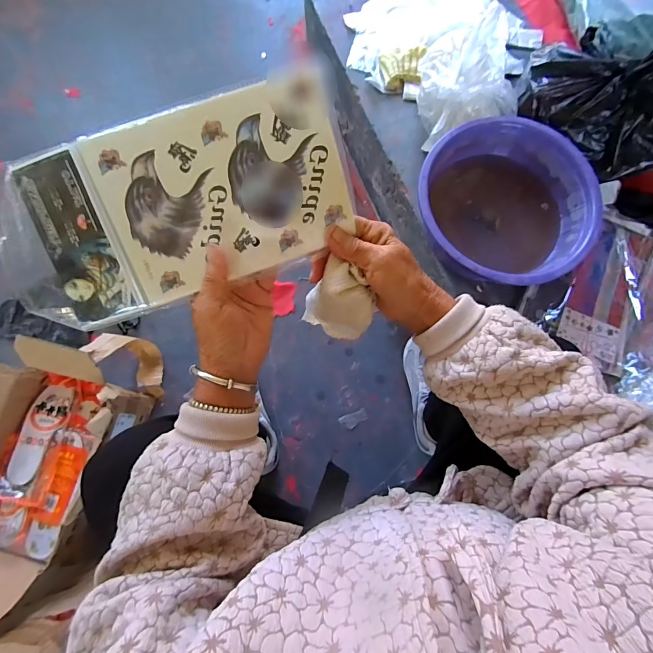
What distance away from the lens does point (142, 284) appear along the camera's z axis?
30.2 cm

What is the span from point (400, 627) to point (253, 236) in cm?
27.2

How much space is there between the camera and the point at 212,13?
976 millimetres

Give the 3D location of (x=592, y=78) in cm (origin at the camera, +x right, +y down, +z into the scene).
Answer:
(44.1, -41.0, 60.4)

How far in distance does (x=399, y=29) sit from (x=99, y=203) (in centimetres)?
77.8

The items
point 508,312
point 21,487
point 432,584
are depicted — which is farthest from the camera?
point 21,487

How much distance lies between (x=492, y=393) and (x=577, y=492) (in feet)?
0.30

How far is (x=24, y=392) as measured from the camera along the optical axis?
0.61 m

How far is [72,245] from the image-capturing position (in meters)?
0.29

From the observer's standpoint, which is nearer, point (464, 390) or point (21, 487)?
point (464, 390)

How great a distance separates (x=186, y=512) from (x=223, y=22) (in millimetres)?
1202

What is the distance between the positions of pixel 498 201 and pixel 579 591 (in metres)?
0.62

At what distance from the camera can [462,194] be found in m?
0.65

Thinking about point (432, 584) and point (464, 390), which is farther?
point (464, 390)

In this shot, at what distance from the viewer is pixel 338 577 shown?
24.6 cm

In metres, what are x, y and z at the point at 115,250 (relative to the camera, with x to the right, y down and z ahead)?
(-0.172, -0.062, 0.296)

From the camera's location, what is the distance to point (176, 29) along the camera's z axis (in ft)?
3.14

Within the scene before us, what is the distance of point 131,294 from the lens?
30.4 centimetres

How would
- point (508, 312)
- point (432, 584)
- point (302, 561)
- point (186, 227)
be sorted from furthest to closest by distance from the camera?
point (508, 312) → point (186, 227) → point (302, 561) → point (432, 584)

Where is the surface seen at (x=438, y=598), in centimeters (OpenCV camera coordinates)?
(6.4, 15.5, 20.7)

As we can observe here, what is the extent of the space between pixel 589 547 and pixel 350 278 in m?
0.24

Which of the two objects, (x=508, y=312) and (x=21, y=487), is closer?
(x=508, y=312)

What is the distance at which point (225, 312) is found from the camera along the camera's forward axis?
0.958 ft
